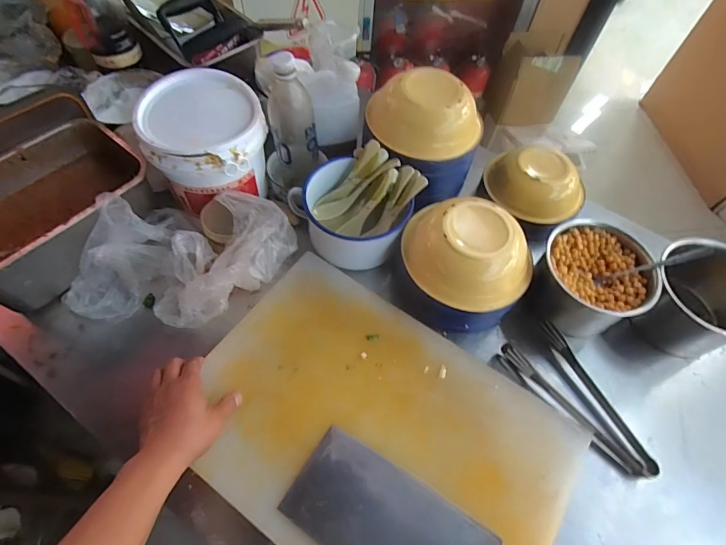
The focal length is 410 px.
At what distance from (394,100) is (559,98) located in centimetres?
129.4

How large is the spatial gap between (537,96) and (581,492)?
1.519 m

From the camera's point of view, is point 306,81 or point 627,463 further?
point 306,81

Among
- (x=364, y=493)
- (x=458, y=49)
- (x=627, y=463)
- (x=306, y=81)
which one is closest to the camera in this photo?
(x=364, y=493)

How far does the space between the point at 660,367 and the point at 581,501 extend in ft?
0.826

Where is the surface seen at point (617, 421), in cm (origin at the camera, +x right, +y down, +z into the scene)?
(34.5, 20.2, 55.3)

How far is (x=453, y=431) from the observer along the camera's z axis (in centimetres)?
53.6

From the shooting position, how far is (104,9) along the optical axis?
665mm

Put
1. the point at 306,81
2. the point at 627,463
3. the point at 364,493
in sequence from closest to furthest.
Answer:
1. the point at 364,493
2. the point at 627,463
3. the point at 306,81

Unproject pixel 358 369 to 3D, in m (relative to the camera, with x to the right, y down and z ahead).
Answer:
(-0.006, 0.134, 0.560)

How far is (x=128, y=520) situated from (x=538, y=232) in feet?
2.226

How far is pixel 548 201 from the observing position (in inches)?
27.04

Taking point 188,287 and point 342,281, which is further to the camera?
point 342,281

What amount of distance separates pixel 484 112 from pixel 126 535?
1916 millimetres

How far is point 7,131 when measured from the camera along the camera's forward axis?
56.8 cm

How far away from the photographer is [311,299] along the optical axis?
1.995 ft

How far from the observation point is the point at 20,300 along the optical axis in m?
0.546

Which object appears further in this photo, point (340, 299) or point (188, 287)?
point (340, 299)

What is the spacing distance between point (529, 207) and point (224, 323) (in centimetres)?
53.5

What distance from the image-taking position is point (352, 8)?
4.579ft

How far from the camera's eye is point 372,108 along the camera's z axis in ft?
2.143

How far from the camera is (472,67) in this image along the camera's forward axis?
164.1 cm

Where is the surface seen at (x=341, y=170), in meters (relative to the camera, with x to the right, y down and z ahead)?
(-0.035, -0.165, 0.658)
